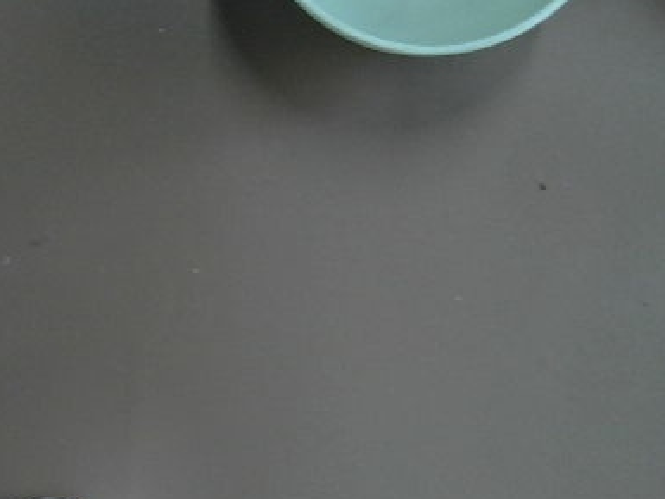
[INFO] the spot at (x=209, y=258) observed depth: 13.0 inches
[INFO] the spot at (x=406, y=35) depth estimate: 11.7 inches
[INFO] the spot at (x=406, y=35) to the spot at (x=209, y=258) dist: 4.6 inches
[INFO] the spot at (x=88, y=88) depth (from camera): 12.8 inches
